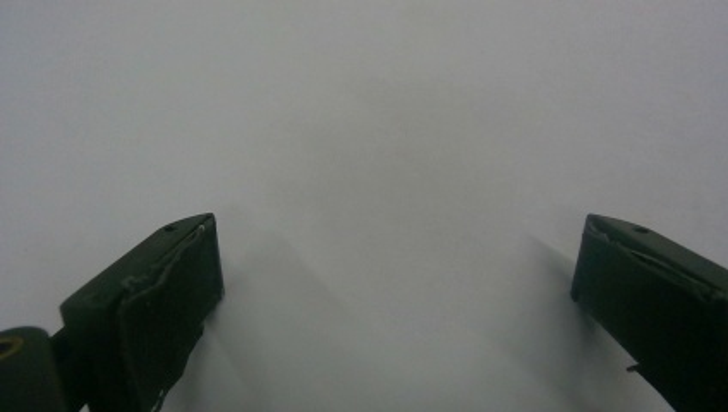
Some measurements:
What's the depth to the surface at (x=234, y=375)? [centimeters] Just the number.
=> 10.6
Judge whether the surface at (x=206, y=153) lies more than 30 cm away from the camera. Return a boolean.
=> false
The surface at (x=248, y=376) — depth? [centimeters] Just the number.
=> 10.6
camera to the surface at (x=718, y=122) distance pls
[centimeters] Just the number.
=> 14.4
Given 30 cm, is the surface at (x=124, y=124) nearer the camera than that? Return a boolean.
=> true
